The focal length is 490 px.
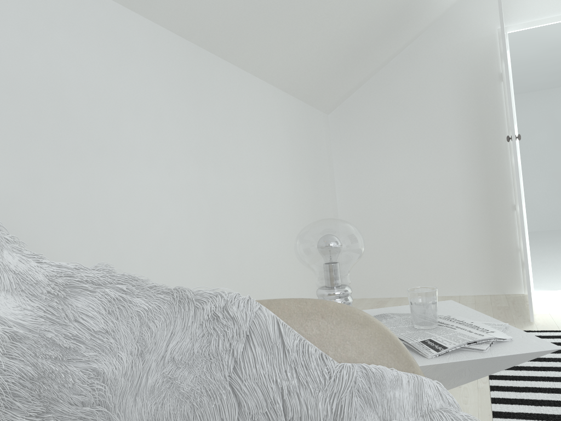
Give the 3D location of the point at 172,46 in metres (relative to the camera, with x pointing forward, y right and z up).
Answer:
(2.04, -0.45, 0.69)

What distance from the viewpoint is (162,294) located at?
2.56 feet

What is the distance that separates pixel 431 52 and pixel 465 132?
27.7 inches

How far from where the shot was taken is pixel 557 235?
769 cm

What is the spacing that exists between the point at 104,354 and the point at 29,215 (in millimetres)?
802

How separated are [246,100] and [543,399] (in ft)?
6.47

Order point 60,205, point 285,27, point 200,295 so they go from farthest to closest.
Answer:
point 285,27, point 60,205, point 200,295

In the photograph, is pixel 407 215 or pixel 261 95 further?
pixel 407 215

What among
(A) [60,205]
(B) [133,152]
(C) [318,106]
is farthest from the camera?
(C) [318,106]

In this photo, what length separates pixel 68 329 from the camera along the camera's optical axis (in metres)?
0.64

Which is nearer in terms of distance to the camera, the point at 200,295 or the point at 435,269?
the point at 200,295

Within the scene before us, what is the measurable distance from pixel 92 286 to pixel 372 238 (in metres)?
3.63

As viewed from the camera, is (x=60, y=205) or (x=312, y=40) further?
(x=312, y=40)

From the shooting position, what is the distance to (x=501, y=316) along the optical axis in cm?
317

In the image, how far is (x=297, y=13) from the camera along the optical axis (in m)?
2.53

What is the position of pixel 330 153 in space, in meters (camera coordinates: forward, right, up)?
(4.21, 0.43, 0.49)

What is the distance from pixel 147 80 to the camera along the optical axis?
1.85 metres

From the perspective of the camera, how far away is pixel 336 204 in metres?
4.26

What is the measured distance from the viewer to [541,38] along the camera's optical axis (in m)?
5.56

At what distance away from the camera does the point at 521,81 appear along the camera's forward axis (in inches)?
304

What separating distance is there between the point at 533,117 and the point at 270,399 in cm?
937

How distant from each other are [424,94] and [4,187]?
3438 millimetres

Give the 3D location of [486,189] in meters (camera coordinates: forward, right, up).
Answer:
(3.83, 1.62, 0.17)
